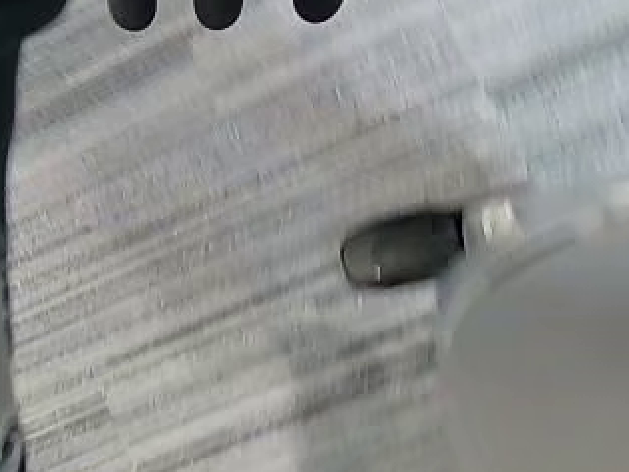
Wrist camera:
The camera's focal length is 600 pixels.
The point at 544,88 — depth? Answer in a sentence.
Relative to the camera, the point at 544,88 sits at a depth of 58.9 centimeters.
I need to know which of the point at 351,64 and the point at 8,461 is farther from the camera. Answer in a sentence.
Comparing the point at 8,461 and the point at 351,64, the more distant object is the point at 351,64.
What's the distance to the point at 237,309 from the camera position? Answer in a sentence.
The distance between the lens and the point at 237,309 is 57.3 centimeters.
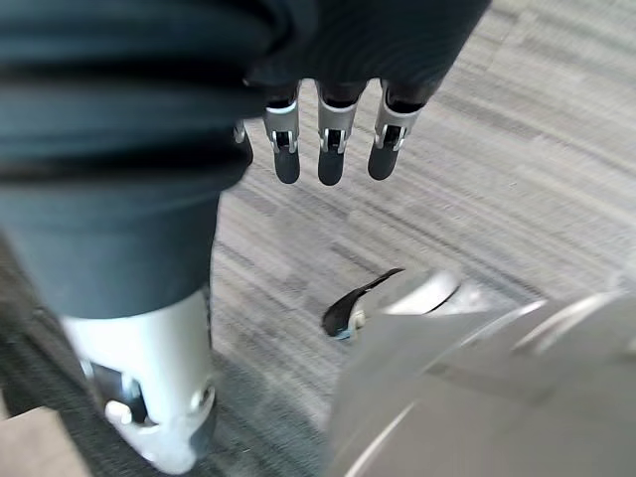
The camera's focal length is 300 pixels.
The point at 451,146 — depth? Answer in a sentence.
Relative to the camera, the point at 451,146 sits at a depth of 58.4 centimeters.
I need to know which of the point at 290,260 and the point at 565,360 is farther from the camera. Answer in a sentence.
Comparing the point at 565,360 and the point at 290,260, the more distant object is the point at 290,260.
What's the distance to the point at 566,189 from the camera position? Answer in a sentence.
The distance between the lens and the point at 566,189 is 53.6 centimeters.
